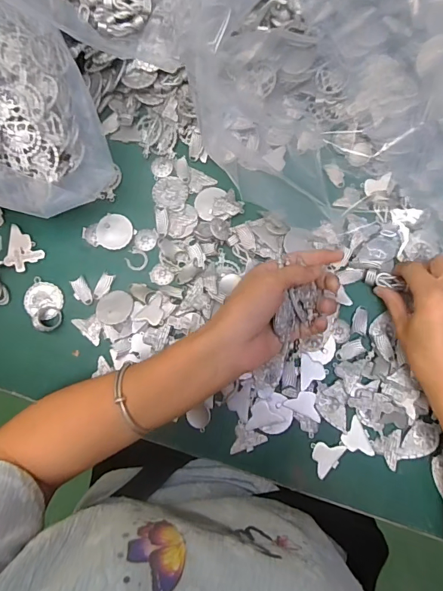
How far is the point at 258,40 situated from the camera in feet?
1.267

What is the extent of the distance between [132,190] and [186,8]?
18.3cm

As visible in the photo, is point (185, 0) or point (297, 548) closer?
point (297, 548)

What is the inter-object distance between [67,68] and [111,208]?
0.431ft

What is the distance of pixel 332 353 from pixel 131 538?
0.233 metres

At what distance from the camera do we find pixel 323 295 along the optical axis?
0.391m

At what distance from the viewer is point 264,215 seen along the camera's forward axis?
41.9 cm

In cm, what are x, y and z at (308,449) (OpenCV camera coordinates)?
(8.1, 14.3, 37.8)

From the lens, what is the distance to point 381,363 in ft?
1.261

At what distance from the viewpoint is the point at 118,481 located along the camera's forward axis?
0.472 m

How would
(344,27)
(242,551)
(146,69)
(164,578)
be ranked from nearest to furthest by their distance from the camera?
(164,578)
(242,551)
(344,27)
(146,69)

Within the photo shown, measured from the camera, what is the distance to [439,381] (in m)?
0.320

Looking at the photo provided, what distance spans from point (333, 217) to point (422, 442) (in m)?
0.229

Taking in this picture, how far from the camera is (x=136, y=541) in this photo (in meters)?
0.254

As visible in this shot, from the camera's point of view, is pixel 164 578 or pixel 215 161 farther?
pixel 215 161

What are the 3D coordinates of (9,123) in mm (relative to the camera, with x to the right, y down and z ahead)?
(-176, -143, 337)

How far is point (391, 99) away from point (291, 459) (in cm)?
36.1

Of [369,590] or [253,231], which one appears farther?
[369,590]

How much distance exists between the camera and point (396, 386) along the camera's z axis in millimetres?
376

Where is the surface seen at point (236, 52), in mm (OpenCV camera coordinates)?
(15, -235, 393)

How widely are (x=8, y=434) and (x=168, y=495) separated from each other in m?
0.190

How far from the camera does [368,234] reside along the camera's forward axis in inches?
16.13

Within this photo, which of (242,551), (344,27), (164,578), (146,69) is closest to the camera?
(164,578)
